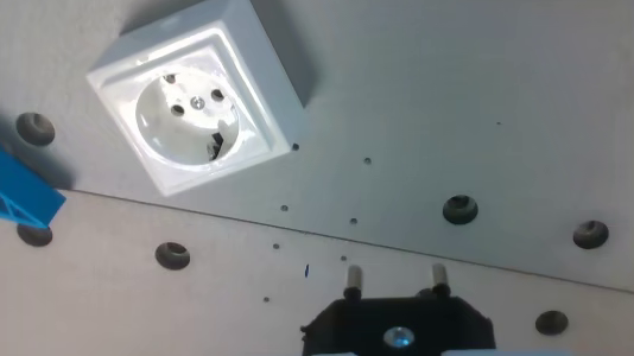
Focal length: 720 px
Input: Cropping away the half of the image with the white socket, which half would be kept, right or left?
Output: Right.
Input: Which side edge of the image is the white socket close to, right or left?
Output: Left.
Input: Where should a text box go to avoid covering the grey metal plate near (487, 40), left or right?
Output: Left.
